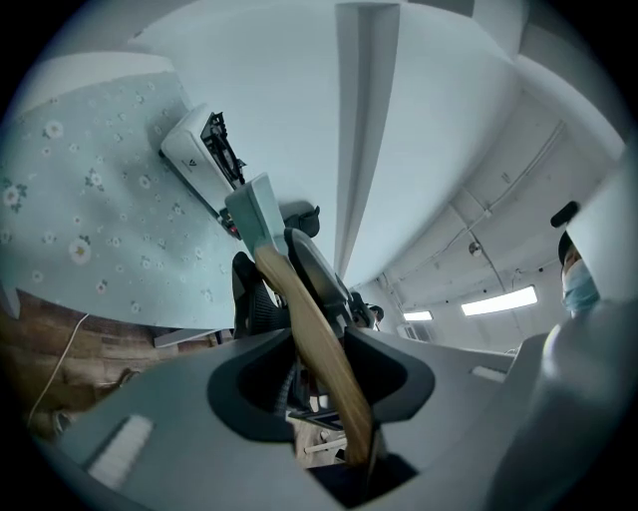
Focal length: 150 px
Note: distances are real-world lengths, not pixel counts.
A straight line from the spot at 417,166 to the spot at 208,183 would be 44.2 inches long.
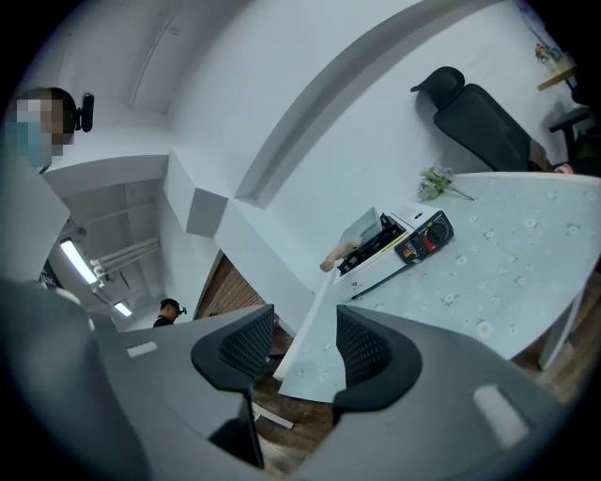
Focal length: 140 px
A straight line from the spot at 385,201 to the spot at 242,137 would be 31.2 inches long.
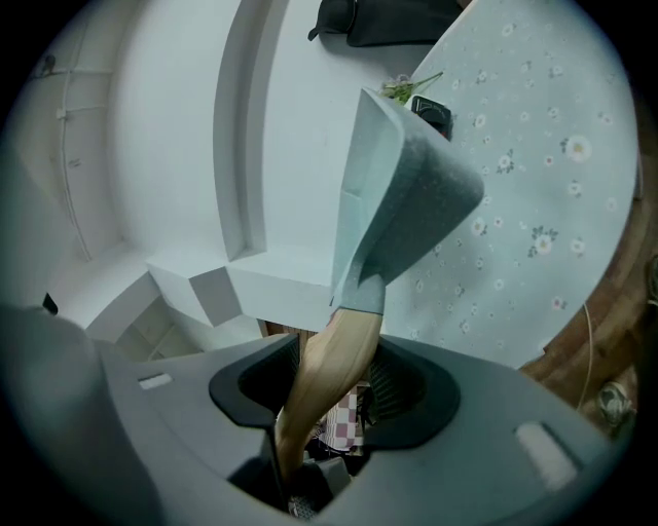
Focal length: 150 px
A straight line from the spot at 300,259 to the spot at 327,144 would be 21.5 inches long.
